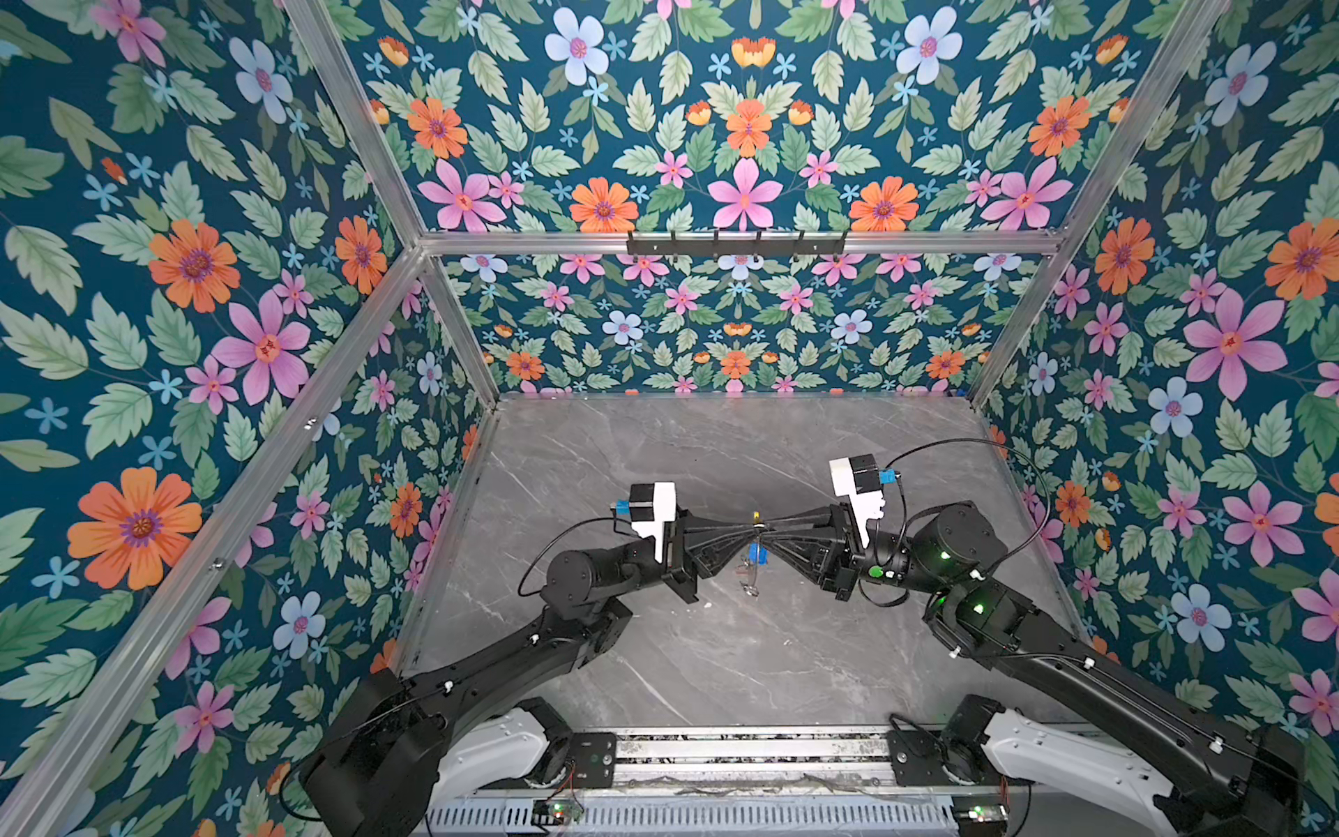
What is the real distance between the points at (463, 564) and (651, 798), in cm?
52.4
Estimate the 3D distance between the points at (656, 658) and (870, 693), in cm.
35.1
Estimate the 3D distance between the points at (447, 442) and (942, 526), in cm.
100.6
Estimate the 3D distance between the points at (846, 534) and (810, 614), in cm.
40.7
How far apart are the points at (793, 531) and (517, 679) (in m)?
0.318
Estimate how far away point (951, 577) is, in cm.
51.2
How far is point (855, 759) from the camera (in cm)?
76.9
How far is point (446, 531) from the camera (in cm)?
105.9
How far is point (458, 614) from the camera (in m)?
0.900
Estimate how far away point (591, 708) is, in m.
0.809
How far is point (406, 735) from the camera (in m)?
0.411
